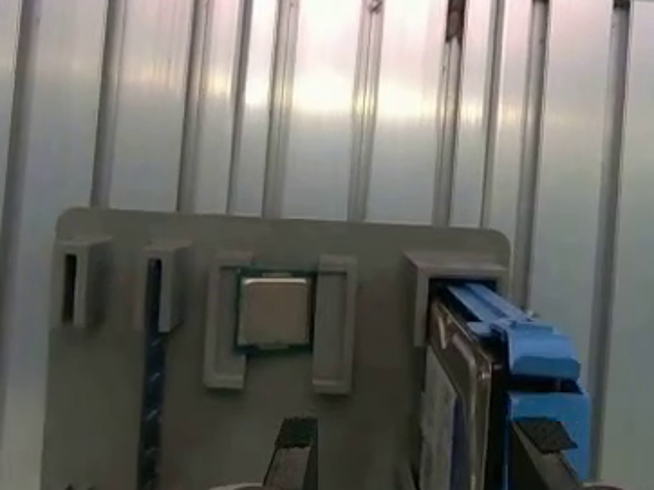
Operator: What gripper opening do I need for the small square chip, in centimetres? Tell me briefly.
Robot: 3.1 cm, roughly.
